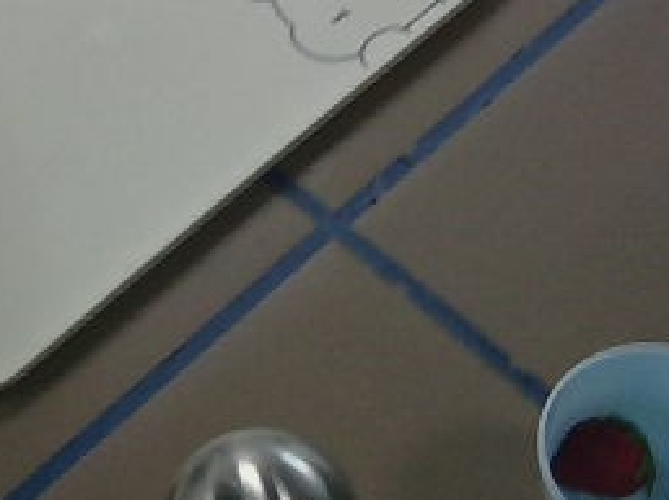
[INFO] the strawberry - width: 3.8 centimeters
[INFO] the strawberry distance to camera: 45.9 centimeters
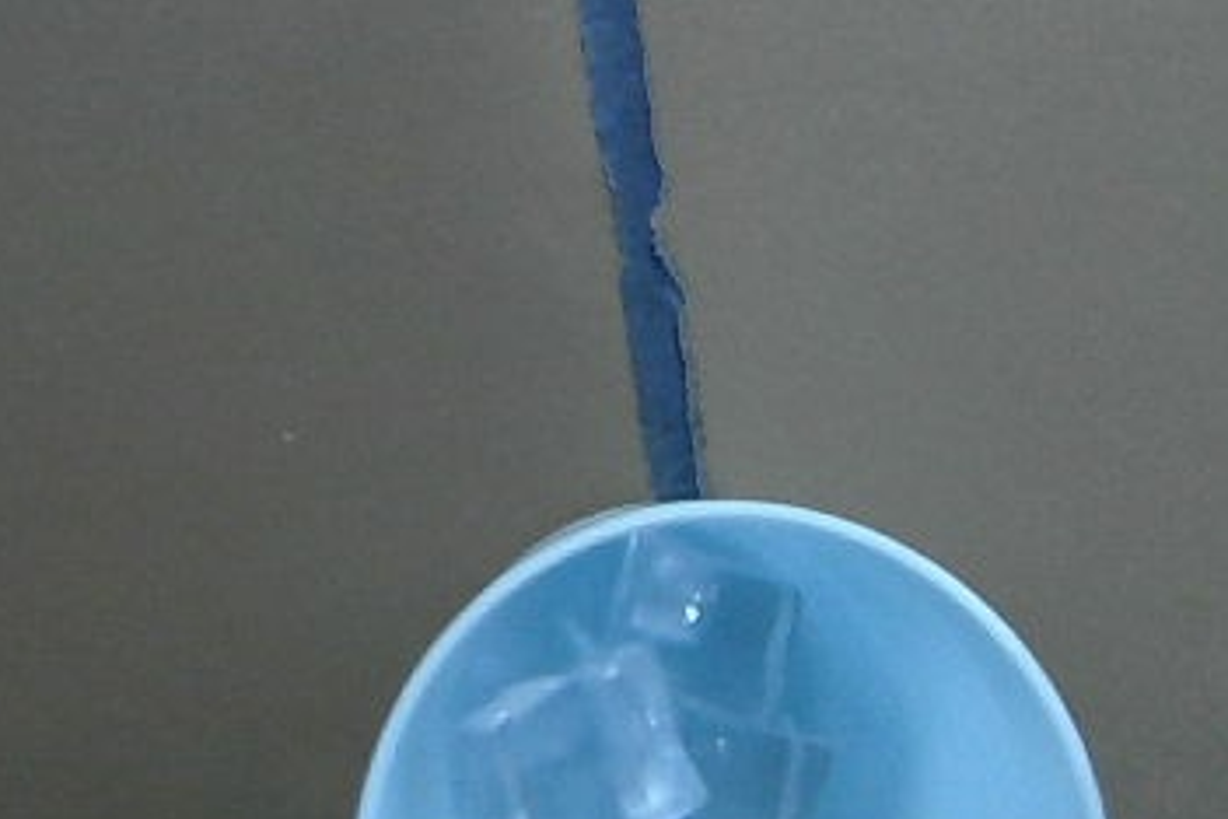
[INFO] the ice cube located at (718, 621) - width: 2.6 centimeters
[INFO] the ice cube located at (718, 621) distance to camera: 23.4 centimeters
